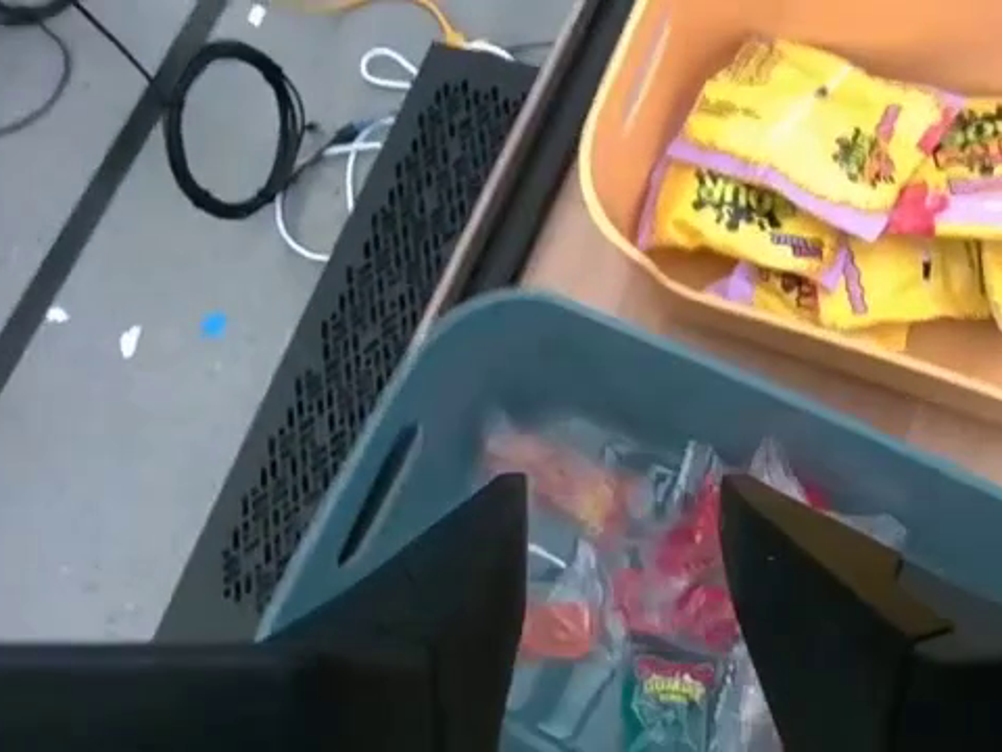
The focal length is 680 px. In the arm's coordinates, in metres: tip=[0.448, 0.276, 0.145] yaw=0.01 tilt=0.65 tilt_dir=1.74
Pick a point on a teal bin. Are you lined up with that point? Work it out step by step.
Teal bin: at (428, 427)
Spot straight below the gripper: (655, 545)
Offset right in the picture ~ -0.066 m
Offset up in the picture ~ 0.034 m
Picture right, in the arm's axes = (cos(yaw), sin(yaw)) = (cos(0.01), sin(0.01)) = (1.000, 0.010)
Picture up, in the arm's axes = (-sin(yaw), cos(yaw)) = (-0.010, 1.000)
Move = offset right * picture right + offset up * picture up = -0.066 * (1.000, 0.010) + 0.034 * (-0.010, 1.000) = (-0.066, 0.033) m
Goal = tip + move = (0.448, 0.276) + (-0.066, 0.033) = (0.382, 0.309) m
Distance to move = sqrt((-0.066)**2 + 0.033**2) = 0.074 m
Lined up (within 0.02 m)? 0.074 >= 0.02, so no
